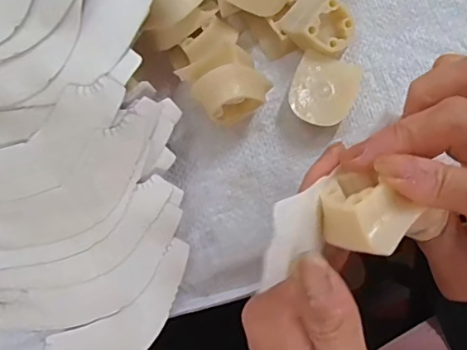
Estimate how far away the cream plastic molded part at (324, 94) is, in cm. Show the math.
Edges: (341, 58), (315, 126)
Physical span ≈ 4.6 cm
Apparent span = sqrt((341 - 315)^2 + (126 - 58)^2) = 73 px
Focal length ≈ 470 px
Distance = focal length * physical span / apparent span = 470 * 4.6 / 73 = 29.6 cm
